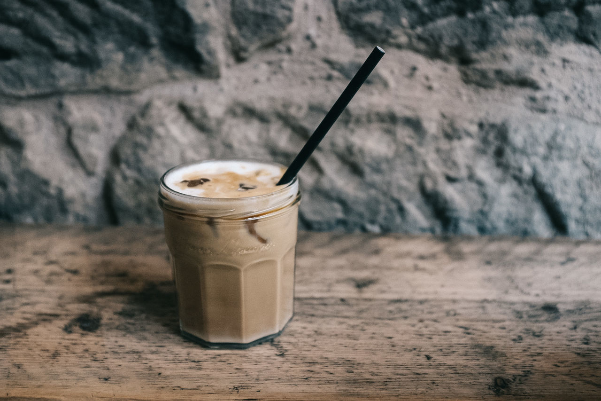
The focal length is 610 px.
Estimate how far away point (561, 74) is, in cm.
48.7
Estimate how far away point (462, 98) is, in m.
0.49
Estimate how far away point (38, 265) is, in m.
0.45
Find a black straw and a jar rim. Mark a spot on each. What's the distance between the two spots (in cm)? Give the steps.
Black straw: at (333, 115), depth ~ 34.8 cm
Jar rim: at (225, 203), depth ~ 34.0 cm
Offset in the image plane ~ 7.8 cm
Depth offset = 34.8 - 34.0 = 0.8 cm
Distance = sqrt(offset in the image plane**2 + depth offset**2) = sqrt(7.8**2 + 0.8**2) = 7.8 cm
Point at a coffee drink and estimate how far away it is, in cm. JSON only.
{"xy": [231, 248], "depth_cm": 35.0}
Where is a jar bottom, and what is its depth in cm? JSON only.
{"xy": [231, 343], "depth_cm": 36.6}
